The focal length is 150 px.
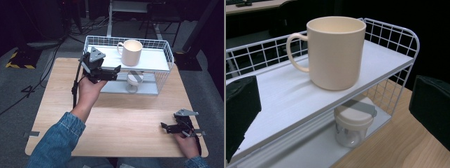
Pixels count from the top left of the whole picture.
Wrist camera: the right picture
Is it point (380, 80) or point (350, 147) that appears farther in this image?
point (350, 147)

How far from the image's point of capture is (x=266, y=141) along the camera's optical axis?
6.54 inches

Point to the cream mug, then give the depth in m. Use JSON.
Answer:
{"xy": [334, 52], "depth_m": 0.195}

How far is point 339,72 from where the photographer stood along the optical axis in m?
0.21

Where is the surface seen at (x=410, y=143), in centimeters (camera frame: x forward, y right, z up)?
(40.4, 18.4, -15.1)

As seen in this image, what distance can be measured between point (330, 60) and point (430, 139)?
0.38m

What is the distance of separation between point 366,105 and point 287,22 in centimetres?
191.6

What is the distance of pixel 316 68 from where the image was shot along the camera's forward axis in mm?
220

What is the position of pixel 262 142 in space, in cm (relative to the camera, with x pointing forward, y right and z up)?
(16.3, -8.5, -6.6)

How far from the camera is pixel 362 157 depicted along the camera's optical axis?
0.36 m

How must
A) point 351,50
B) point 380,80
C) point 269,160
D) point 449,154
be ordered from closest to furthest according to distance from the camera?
1. point 351,50
2. point 380,80
3. point 269,160
4. point 449,154

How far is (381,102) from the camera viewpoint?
51.0 centimetres

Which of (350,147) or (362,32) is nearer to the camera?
(362,32)

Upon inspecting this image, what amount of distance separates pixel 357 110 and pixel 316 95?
11.0 centimetres

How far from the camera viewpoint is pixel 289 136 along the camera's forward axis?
37.4cm

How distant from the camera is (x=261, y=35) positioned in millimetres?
1729

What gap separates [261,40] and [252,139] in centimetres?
188.4

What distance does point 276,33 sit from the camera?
1735 millimetres
